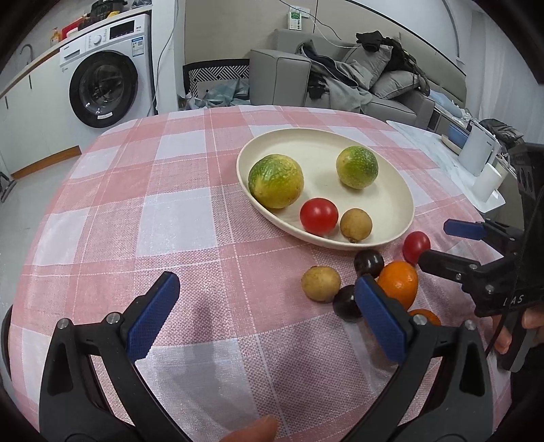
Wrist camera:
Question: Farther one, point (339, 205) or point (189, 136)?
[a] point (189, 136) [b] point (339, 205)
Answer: [a] point (189, 136)

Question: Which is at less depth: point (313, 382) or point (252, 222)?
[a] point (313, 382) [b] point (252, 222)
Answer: [a] point (313, 382)

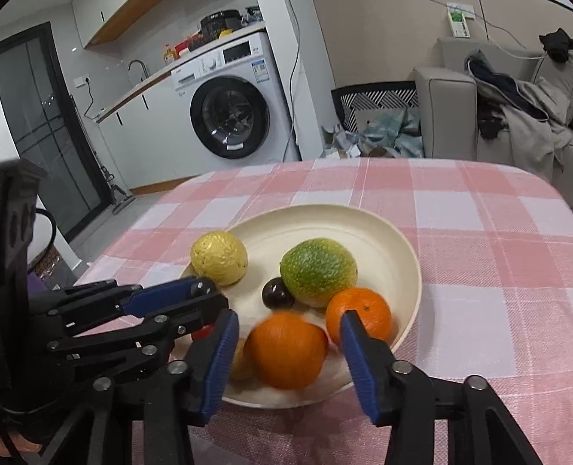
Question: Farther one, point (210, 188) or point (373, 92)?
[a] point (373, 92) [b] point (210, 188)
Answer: [a] point (373, 92)

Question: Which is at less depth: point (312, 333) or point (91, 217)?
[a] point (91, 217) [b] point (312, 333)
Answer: [b] point (312, 333)

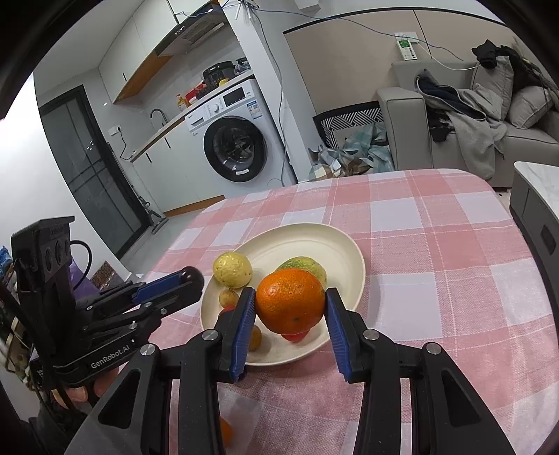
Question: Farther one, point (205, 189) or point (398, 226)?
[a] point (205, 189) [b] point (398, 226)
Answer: [a] point (205, 189)

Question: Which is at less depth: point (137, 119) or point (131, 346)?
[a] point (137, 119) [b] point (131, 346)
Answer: [b] point (131, 346)

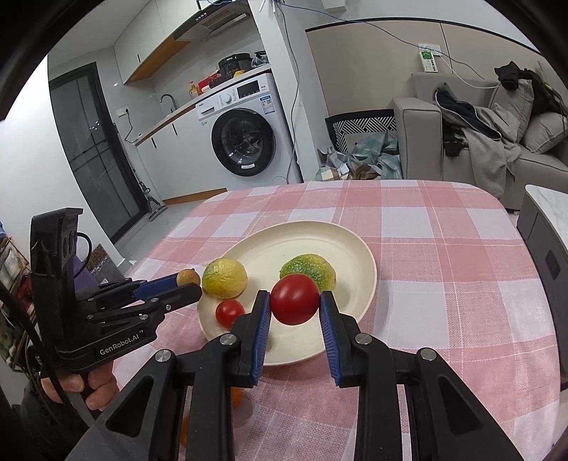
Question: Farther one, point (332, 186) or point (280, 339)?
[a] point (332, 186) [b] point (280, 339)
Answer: [a] point (332, 186)

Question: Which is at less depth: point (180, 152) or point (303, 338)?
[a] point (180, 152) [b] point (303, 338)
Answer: [b] point (303, 338)

